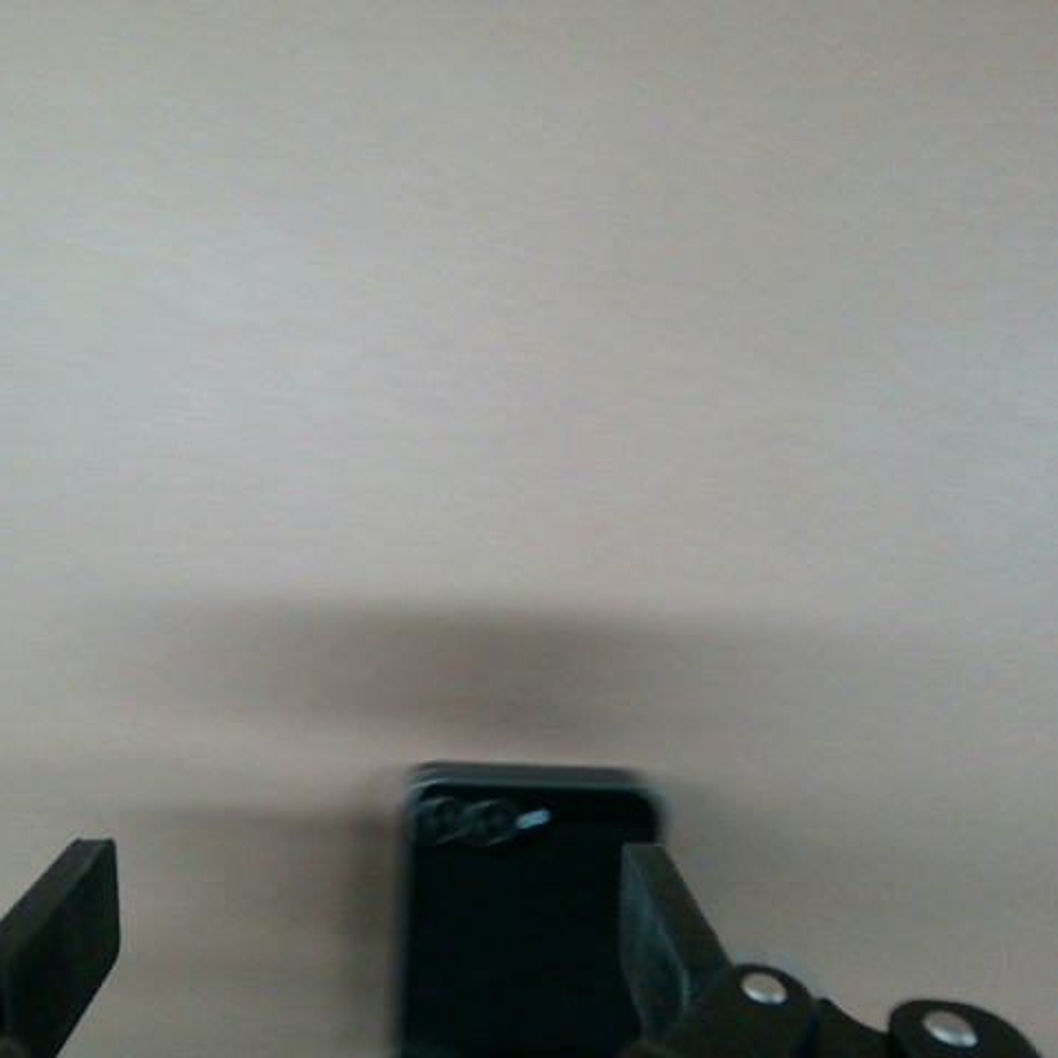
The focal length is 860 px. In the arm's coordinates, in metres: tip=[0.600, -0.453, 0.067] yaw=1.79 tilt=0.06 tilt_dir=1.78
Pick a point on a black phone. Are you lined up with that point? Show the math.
Black phone: at (510, 898)
Going straight down, the gripper lands at: (374, 738)
Offset right in the picture ≈ 0.035 m
Offset up in the picture ≈ -0.036 m
Picture right, in the arm's axes = (cos(yaw), sin(yaw)) = (cos(1.79), sin(1.79)) = (-0.217, 0.976)
Picture up, in the arm's axes = (-sin(yaw), cos(yaw)) = (-0.976, -0.217)
Move = offset right × picture right + offset up × picture up = 0.035 × (-0.217, 0.976) + (-0.036) × (-0.976, -0.217) = (0.028, 0.042) m
Goal = tip + move = (0.600, -0.453) + (0.028, 0.042) = (0.628, -0.411) m
Length of the move = √(0.028² + 0.042²) = 0.050 m
Lined up (within 0.02 m)? 0.050 ≥ 0.02, so no
